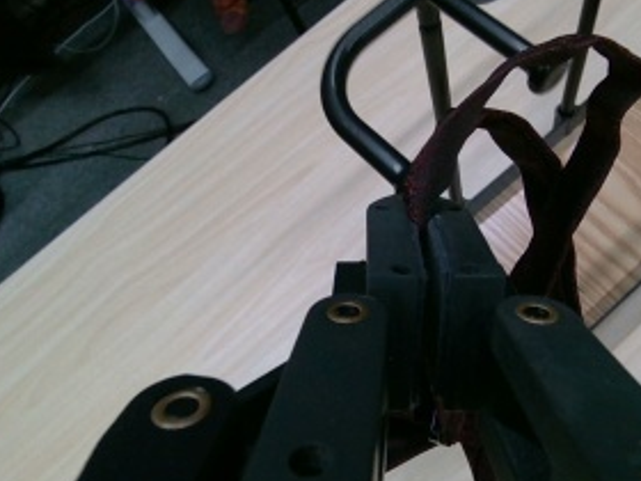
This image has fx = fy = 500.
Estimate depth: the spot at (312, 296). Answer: The spot at (312, 296) appears at a camera distance of 33.1 centimeters.
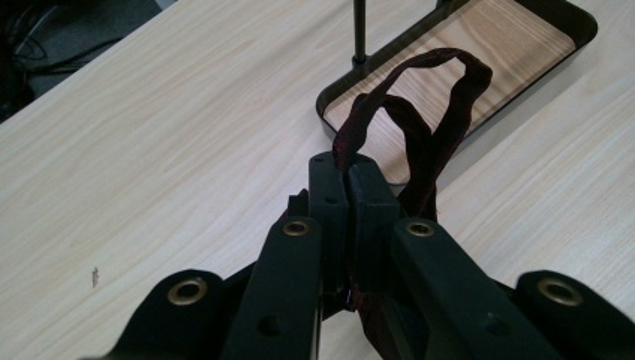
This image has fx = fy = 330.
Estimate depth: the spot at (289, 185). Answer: The spot at (289, 185) appears at a camera distance of 26.3 centimeters.
